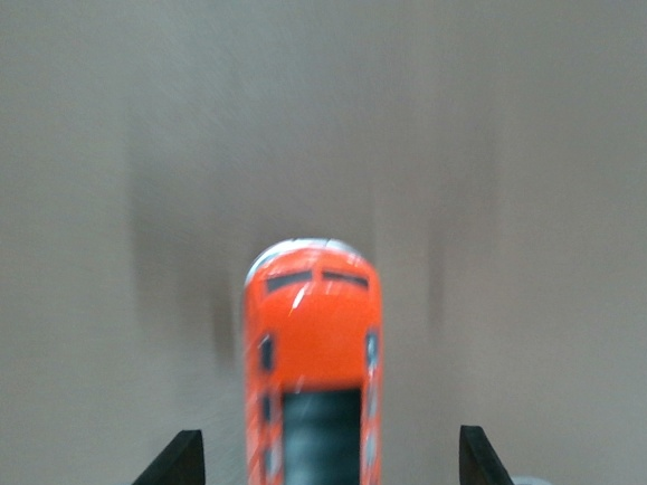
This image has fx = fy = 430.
> How far sideways must you move the gripper to be aligned with the orange bus? A rough figure will do. Tell me briefly.
Approximately 7 mm left.
> Depth to the orange bus, please. A rough figure will do. Tell me briefly.
Maybe 150 mm.
> Relative to the claw's center line in the wrist camera, how far up or down is the orange bus? A rough figure will do. Tell me briefly.
56 mm up in the wrist view.
